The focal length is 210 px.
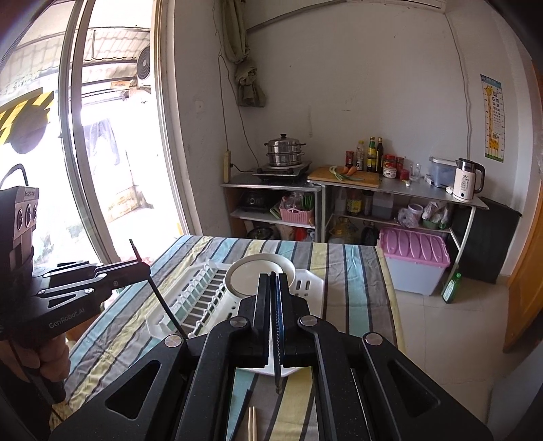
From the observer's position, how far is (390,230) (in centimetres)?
137.1

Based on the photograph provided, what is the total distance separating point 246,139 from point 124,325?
5.356 feet

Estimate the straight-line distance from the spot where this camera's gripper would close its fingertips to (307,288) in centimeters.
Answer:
38.7

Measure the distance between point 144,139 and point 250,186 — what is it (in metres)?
2.111

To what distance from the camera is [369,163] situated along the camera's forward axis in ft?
4.441

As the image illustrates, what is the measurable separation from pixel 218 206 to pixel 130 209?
2763 mm

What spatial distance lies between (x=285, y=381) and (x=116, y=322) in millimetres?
450

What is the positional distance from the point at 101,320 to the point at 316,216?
4.093ft

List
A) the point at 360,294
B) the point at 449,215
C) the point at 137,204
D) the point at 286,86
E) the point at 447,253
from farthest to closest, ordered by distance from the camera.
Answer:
the point at 137,204
the point at 286,86
the point at 449,215
the point at 447,253
the point at 360,294

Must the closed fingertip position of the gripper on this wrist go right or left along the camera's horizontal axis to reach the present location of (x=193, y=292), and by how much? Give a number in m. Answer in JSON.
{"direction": "left", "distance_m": 0.200}

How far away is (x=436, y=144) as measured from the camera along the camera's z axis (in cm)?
106.3

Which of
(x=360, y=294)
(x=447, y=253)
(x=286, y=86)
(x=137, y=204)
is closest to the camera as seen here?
(x=360, y=294)

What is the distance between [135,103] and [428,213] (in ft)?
11.823

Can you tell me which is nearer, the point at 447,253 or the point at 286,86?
the point at 447,253

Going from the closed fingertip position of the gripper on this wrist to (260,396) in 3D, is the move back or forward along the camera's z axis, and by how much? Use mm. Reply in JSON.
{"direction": "forward", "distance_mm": 138}

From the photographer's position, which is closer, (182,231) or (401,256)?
(401,256)

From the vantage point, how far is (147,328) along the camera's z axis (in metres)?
0.398

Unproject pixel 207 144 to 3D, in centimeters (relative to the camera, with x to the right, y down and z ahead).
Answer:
(-42.6, -56.9, 129.8)

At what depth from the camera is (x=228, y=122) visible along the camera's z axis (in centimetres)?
142.6

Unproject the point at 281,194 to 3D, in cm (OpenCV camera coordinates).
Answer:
(8.5, -24.7, 155.8)

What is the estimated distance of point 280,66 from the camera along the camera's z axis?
4.362ft

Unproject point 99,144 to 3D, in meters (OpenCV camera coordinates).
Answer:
(-2.107, -1.029, 1.788)

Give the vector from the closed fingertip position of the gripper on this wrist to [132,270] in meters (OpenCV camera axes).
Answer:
(-0.121, 0.001, 0.022)

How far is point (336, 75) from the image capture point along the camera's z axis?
120.5cm

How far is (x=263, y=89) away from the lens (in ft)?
4.857

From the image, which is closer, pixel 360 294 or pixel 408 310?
pixel 360 294

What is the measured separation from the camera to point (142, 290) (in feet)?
1.708
